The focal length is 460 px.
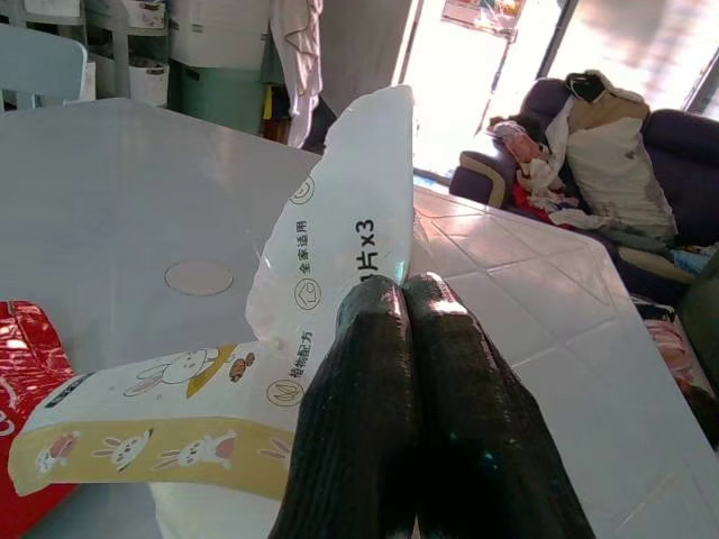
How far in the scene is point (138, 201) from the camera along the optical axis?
0.450 meters

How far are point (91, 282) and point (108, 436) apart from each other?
24.3cm

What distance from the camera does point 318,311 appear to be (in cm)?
13.4

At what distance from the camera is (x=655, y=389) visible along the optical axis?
0.375m

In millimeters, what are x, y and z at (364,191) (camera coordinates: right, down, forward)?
(1, -19, 127)

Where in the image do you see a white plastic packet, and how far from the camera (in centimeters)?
(326, 236), 13.3 centimeters

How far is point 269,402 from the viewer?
12.0 cm

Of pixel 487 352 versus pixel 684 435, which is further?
pixel 684 435

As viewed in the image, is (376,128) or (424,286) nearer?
(424,286)

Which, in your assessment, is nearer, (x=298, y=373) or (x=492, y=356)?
(x=492, y=356)

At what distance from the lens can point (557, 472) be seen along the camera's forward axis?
0.196ft

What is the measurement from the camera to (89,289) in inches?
12.54

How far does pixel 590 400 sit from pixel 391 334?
33.5 cm

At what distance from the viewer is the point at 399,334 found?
0.224ft

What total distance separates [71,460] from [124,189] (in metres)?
0.404

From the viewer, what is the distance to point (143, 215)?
1.403ft

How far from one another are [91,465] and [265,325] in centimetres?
5.7

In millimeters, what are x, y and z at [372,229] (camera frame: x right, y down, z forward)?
(4, -8, 125)
